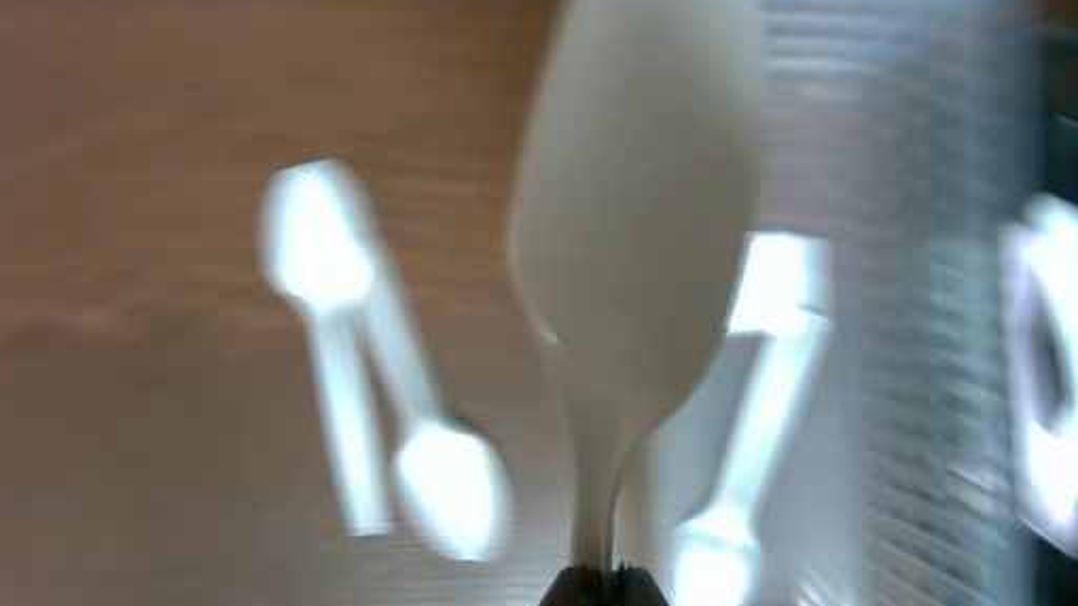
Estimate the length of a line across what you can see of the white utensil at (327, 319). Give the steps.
True size ≈ 16.9 cm
Opposite edges: (298, 167), (369, 533)
Size in pixels = √((369 - 298)² + (533 - 167)²) = 373 px
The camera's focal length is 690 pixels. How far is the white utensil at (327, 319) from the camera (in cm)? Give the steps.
Distance = focal length · true size / size in pixels = 690 · 16.9 / 373 = 31.3 cm
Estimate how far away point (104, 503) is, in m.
0.303
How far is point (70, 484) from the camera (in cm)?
30.1
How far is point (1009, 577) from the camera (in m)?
0.348
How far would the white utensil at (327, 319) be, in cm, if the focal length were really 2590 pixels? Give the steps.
Distance = focal length · true size / size in pixels = 2590 · 16.9 / 373 = 117.3 cm
